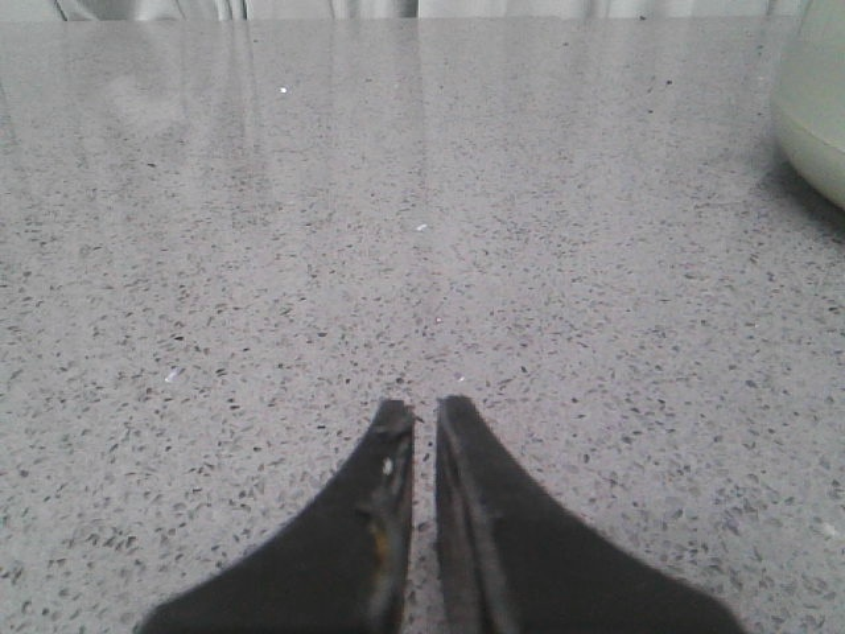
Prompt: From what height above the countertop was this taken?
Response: About 13.4 centimetres.

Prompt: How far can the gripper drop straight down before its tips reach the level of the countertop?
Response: About 4.1 centimetres.

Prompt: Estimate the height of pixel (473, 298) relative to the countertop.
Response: About 0.0 centimetres.

